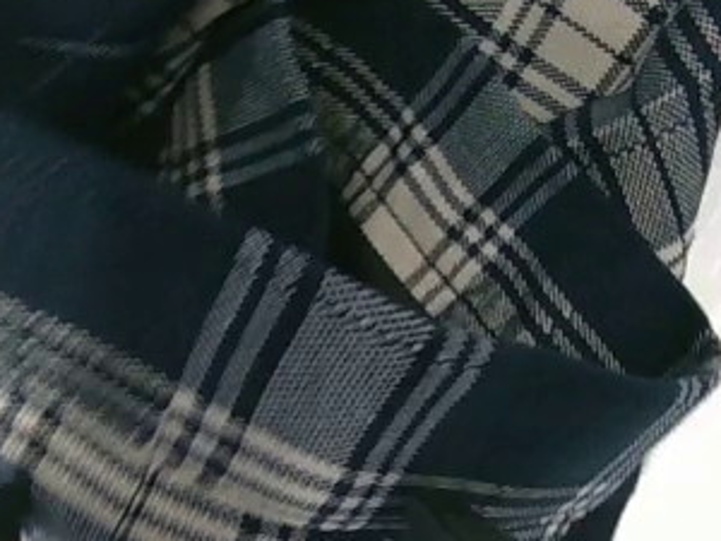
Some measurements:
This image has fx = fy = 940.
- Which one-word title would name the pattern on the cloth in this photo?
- Plaid
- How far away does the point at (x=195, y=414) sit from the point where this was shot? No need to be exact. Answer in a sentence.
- It's roughly 13 cm from the lens.
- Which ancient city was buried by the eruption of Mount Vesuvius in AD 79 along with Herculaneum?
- Pompeii was buried by the eruption along with Herculaneum.
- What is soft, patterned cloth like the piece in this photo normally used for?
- It is normally used to make clothing or household textiles such as blankets.
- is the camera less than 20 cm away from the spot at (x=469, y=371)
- yes
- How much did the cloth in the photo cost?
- Can't tell from the photo.
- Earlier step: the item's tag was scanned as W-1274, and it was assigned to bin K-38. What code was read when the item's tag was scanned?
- The tag was scanned as W-1274.
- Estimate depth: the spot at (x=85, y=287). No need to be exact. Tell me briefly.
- Approximately 12 cm.
